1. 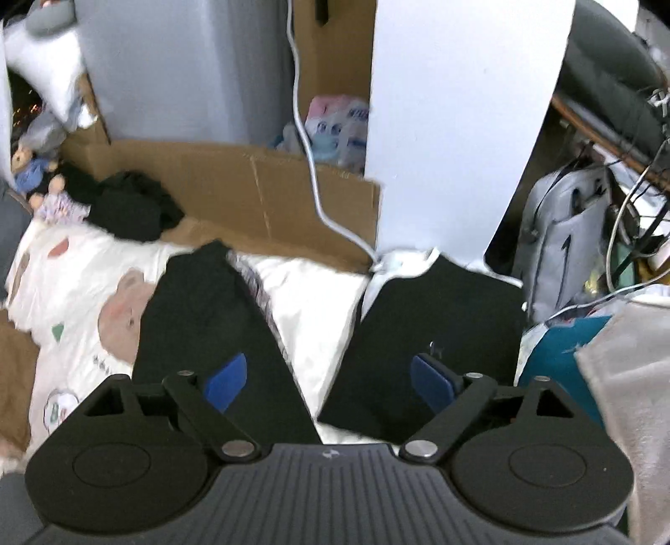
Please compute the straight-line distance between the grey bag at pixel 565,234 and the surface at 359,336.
~0.393 metres
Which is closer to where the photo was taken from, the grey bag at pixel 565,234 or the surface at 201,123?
the grey bag at pixel 565,234
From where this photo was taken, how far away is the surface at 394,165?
~0.430 metres
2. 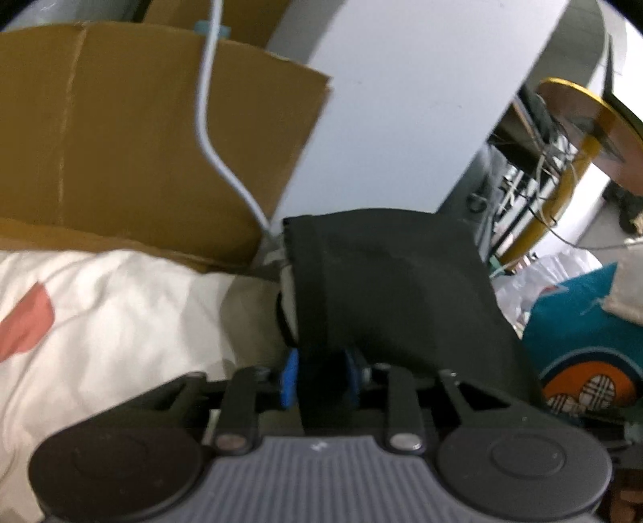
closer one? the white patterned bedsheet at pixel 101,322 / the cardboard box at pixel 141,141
the white patterned bedsheet
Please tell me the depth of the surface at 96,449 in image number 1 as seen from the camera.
~0.045 metres
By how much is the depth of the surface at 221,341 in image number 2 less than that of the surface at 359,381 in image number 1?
0.212 metres
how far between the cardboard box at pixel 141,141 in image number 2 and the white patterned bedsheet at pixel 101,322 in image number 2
~0.157 metres
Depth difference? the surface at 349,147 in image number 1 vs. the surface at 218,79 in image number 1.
~0.216 metres
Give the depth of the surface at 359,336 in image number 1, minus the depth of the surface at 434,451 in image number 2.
0.420 metres
